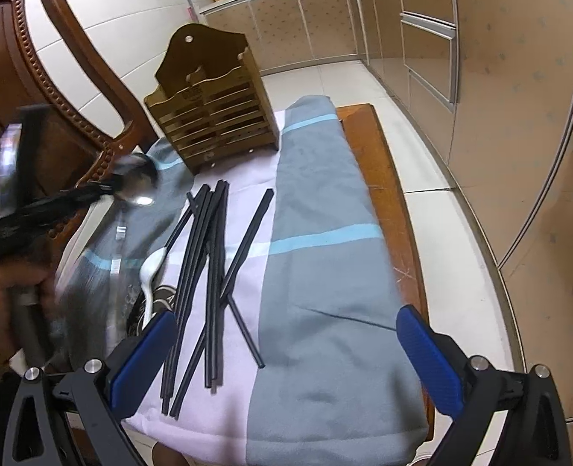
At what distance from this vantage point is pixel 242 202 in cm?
29.1

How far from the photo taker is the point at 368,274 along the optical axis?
0.183 meters

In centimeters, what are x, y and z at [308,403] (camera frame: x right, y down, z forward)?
(1.4, 10.8, 14.2)

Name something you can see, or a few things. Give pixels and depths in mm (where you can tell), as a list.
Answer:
- slatted wooden utensil holder (215, 123): 309 mm
- small wooden table (382, 162): 280 mm
- carved wooden chair (36, 85)
- white spoon (153, 264): 260 mm
- steel spoon (138, 183): 261 mm

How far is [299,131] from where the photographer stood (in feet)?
1.135

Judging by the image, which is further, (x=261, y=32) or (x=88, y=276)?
(x=261, y=32)

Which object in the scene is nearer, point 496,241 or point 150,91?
point 496,241

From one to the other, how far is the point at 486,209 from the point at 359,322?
611mm

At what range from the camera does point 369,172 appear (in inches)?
10.73

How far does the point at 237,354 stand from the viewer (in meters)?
0.180

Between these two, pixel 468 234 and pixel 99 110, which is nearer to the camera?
pixel 468 234

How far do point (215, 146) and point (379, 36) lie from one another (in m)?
1.290

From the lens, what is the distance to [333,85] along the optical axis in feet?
4.950

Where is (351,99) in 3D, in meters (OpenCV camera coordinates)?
(0.365, -0.750, 1.317)

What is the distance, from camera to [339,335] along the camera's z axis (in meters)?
0.165

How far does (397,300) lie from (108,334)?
28.8 cm

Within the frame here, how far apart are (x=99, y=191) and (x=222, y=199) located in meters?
0.144

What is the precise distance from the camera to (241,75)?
0.258 metres
